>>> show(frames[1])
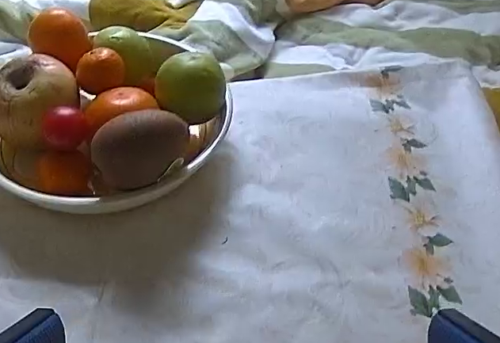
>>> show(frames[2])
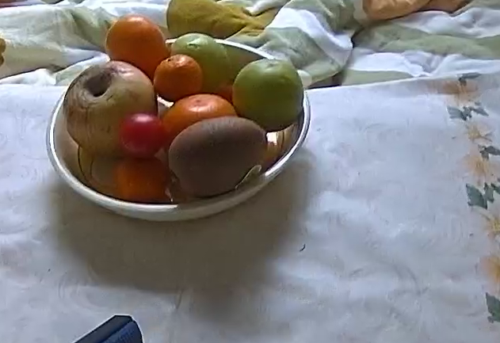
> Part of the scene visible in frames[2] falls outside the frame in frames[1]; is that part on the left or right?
left
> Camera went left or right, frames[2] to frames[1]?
right
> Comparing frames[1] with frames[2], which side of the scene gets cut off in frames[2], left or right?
right
